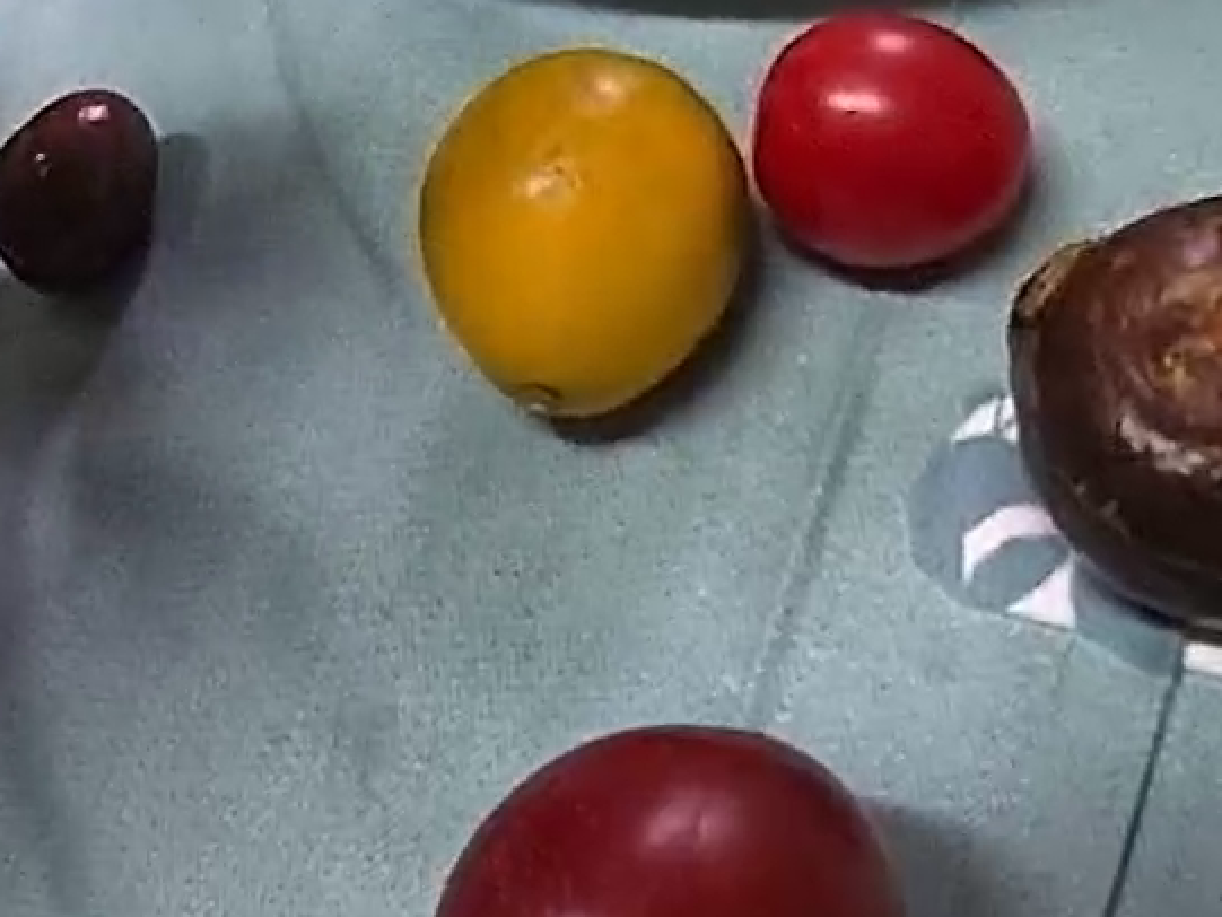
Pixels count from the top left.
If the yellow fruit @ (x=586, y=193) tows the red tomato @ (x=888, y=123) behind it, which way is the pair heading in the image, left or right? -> Left
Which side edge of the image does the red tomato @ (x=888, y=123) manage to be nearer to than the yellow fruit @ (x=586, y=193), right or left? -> Right
